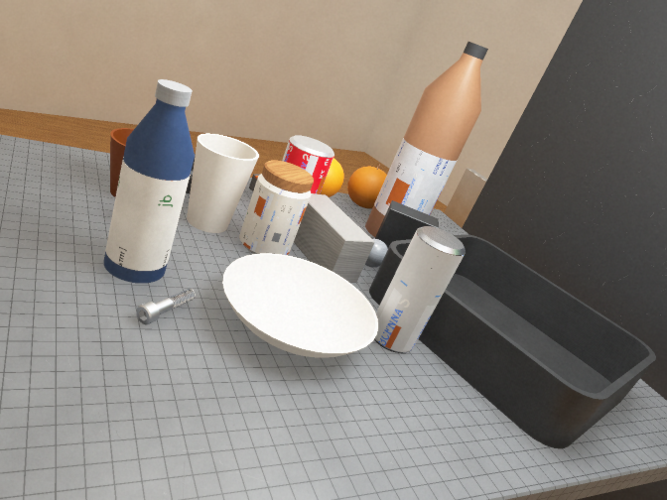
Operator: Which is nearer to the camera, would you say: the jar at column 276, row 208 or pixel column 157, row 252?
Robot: Looking at the jar at column 276, row 208 and pixel column 157, row 252, the camera sits closer to pixel column 157, row 252.
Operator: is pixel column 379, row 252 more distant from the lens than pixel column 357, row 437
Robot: Yes
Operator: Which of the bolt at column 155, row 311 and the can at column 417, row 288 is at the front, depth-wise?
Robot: Between the bolt at column 155, row 311 and the can at column 417, row 288, the lens is nearest to the bolt.
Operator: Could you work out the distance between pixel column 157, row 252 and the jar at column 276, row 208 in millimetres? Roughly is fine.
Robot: The distance of pixel column 157, row 252 from the jar at column 276, row 208 is about 160 mm.
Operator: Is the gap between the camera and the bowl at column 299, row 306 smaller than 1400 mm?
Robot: Yes
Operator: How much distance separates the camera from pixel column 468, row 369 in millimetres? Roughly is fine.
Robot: In this image, the depth of pixel column 468, row 369 is roughly 564 mm.
